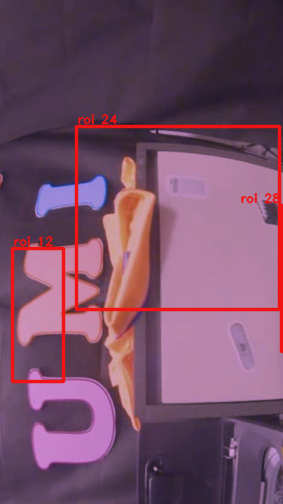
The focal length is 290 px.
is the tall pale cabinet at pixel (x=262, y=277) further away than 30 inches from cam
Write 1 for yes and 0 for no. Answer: 0
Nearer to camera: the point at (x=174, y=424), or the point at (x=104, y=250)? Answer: the point at (x=174, y=424)
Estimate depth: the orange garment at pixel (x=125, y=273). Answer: 11.0 inches
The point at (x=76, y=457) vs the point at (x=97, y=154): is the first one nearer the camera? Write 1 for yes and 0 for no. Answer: 1
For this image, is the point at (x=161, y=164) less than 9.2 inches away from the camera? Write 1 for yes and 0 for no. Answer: 0
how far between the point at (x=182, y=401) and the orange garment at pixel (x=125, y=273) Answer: 5.4 inches
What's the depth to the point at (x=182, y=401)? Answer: 9.6 inches
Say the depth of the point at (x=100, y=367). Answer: 29.7 inches
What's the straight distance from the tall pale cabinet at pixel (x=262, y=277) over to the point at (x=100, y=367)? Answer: 24.1 inches
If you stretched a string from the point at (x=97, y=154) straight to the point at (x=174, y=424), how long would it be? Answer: 37.5 inches
